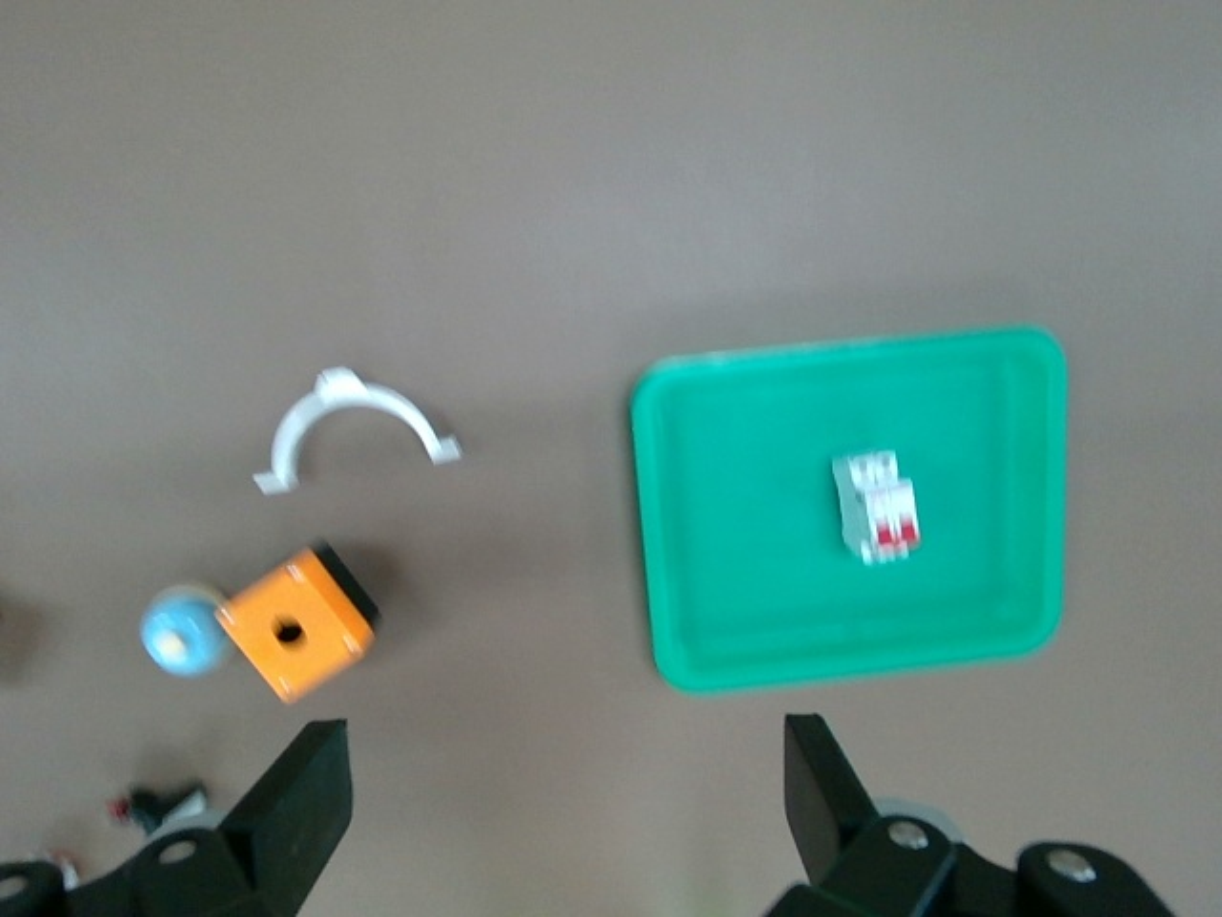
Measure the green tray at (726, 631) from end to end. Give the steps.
Physical span ≈ 33.8 cm
Edge pixels: (640, 529), (1066, 491)
Span in the image = √((1066 − 640)² + (529 − 491)²) = 428 px
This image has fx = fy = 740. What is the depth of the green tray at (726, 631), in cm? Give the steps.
Depth = focal length × physical span ÷ span in the image = 740 × 33.8 ÷ 428 = 58.4 cm
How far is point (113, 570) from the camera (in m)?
0.577
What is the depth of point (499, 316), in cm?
55.6
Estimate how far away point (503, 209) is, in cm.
54.1
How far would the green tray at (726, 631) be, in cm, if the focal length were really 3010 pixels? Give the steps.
Depth = focal length × physical span ÷ span in the image = 3010 × 33.8 ÷ 428 = 237.7 cm
